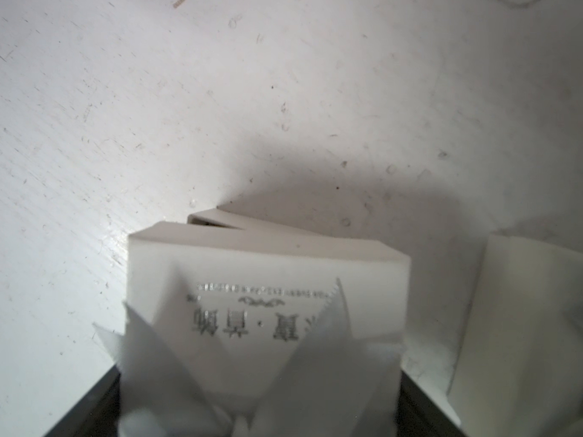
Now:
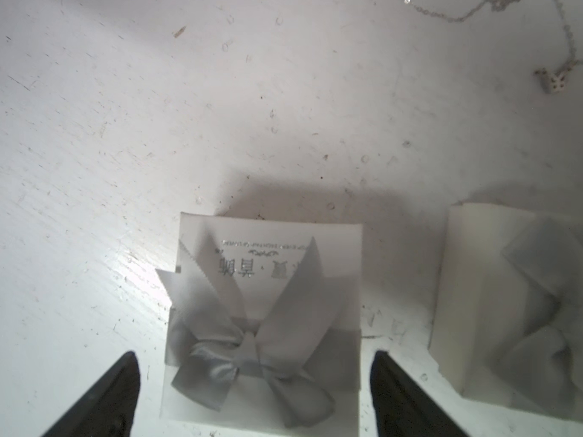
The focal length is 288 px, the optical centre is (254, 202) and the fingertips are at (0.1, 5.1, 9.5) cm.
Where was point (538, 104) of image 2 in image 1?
out of view
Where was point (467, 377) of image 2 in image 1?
out of view
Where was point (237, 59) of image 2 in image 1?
[246, 38]
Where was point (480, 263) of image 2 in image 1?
[530, 314]
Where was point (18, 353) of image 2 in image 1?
out of view
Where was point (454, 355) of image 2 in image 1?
[483, 419]
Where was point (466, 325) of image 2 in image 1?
[505, 388]
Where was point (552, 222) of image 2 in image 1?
out of view
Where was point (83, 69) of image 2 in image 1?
[66, 40]
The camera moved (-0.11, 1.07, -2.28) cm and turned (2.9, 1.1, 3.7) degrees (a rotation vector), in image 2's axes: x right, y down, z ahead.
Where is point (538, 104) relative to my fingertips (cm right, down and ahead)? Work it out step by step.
In image 1: out of view, so can't triangulate
Estimated depth ≈ 14.1 cm
Right of the camera ≈ 14.0 cm
Down from the camera ≈ -4.5 cm
From the fingertips = (right, down, depth) − fingertips = (14.0, -4.5, 14.1) − (0.1, 5.1, 9.5) = (13.9, -9.6, 4.6) cm
Between the fingers? no
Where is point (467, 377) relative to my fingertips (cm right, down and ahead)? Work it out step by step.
In image 1: out of view, so can't triangulate
Estimated depth ≈ 11.4 cm
Right of the camera ≈ 8.5 cm
Down from the camera ≈ 6.5 cm
From the fingertips = (right, down, depth) − fingertips = (8.5, 6.5, 11.4) − (0.1, 5.1, 9.5) = (8.4, 1.4, 1.9) cm
Between the fingers? no
